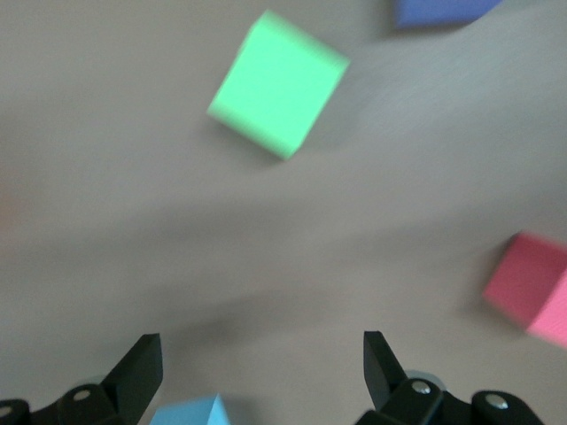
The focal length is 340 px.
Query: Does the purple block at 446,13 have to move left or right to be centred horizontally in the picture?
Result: left
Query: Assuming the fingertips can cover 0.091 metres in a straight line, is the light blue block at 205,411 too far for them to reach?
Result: Yes.
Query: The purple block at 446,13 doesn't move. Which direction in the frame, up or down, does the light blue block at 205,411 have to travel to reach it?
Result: up
